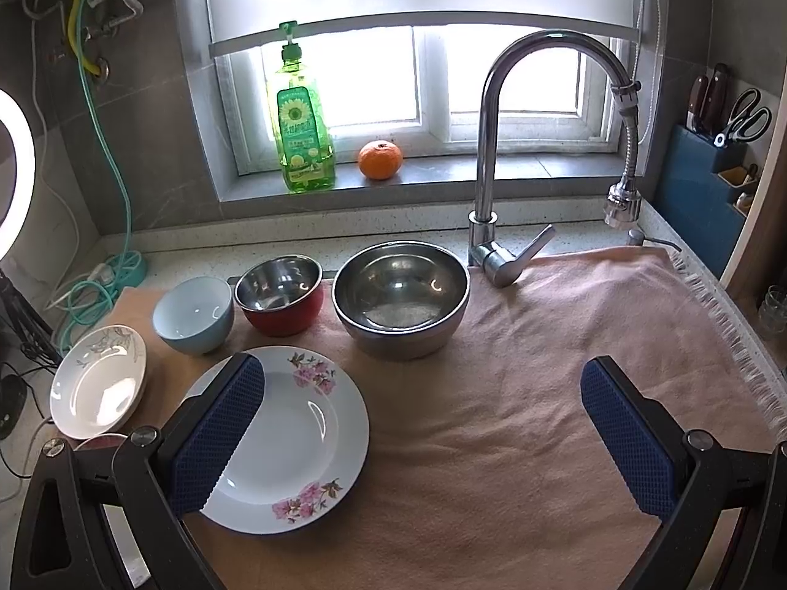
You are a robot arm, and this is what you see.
Do you know how wide the orange is?
A. 2.9 inches B. 1.6 inches
Answer:
A
I'm wondering how far the blue bowl located at 195,314 is from the tap located at 502,267.
A. 64.7 inches B. 31.5 inches C. 7.5 inches D. 15.4 inches
Answer:
D
